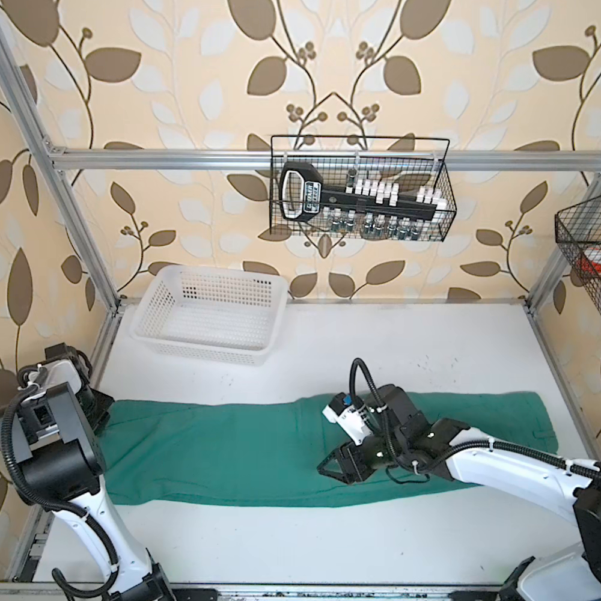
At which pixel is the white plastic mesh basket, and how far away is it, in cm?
(231, 317), 119.2 cm
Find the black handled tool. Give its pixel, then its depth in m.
(303, 198), 0.870 m
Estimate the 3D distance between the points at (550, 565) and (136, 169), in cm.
104.0
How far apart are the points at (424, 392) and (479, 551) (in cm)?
35.5
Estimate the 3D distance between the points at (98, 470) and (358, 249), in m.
0.818
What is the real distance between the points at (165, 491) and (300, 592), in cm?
32.4
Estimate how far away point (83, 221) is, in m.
1.072
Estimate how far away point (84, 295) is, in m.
1.148
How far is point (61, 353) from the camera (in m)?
0.822
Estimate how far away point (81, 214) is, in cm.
105.5
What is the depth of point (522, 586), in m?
0.636
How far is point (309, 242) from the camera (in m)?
1.124
